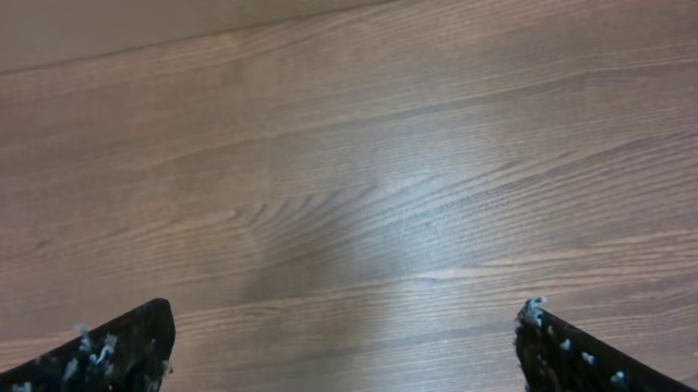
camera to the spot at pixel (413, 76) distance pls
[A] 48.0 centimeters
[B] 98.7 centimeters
A

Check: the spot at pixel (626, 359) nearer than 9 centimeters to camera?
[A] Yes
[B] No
A

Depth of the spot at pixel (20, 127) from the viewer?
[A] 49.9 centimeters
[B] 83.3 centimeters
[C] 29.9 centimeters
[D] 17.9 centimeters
A

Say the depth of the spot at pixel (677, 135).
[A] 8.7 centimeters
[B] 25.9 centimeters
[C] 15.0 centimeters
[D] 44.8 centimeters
D

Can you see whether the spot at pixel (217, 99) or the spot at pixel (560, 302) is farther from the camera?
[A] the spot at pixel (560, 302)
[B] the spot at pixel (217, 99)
B

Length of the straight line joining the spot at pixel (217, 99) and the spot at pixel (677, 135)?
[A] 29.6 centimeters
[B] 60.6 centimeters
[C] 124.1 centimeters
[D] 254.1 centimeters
B

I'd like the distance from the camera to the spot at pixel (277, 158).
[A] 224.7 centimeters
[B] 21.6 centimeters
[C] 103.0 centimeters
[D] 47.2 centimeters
D

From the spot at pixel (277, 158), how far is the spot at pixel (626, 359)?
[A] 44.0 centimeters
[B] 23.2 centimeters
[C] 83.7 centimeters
A

